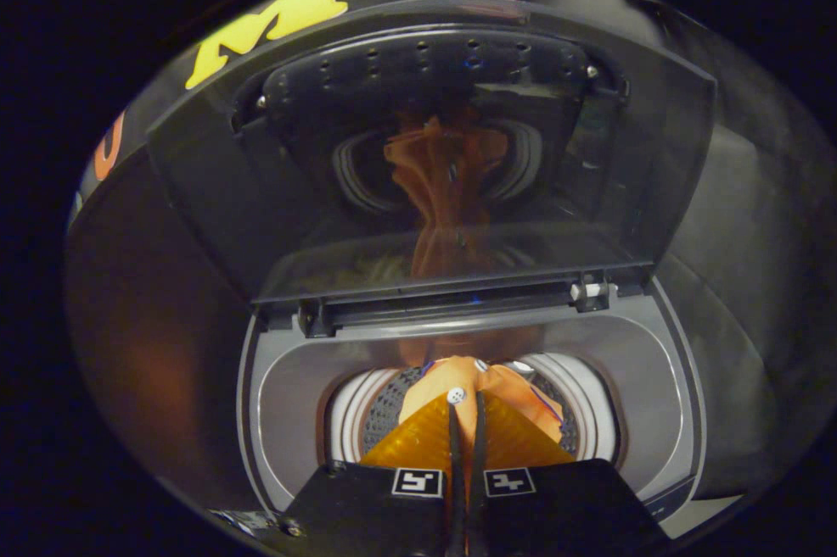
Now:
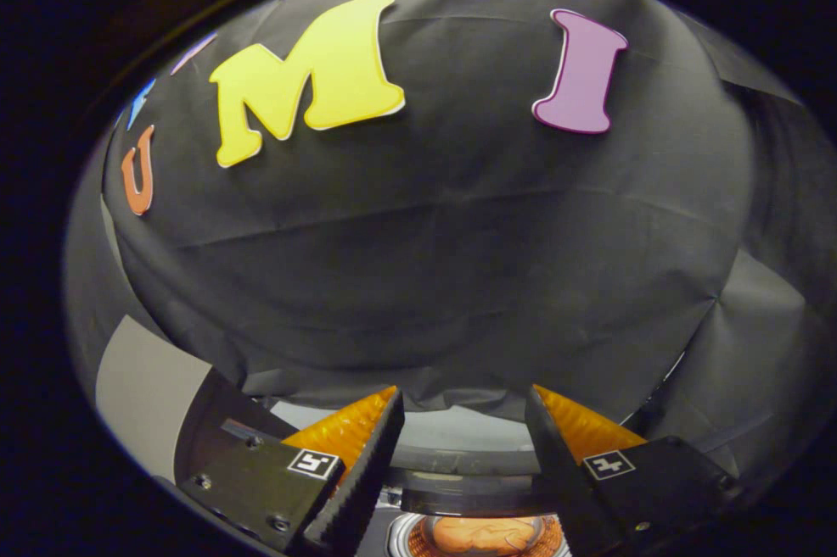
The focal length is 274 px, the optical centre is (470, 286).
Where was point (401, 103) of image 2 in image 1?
[343, 11]
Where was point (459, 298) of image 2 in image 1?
hidden
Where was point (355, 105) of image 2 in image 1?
[307, 20]
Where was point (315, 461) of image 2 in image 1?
on the gripper
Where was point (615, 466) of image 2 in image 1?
on the gripper
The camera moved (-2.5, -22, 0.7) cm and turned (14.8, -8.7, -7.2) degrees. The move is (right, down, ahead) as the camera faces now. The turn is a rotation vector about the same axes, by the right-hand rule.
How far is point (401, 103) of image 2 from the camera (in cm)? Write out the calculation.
Match in image 1: (343, 11)
Lens distortion: too large to triangulate
Depth by eye ≈ 28.0 cm
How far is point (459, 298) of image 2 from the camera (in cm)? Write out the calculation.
Match in image 1: hidden, so can't triangulate
Depth by eye ≈ 55.4 cm
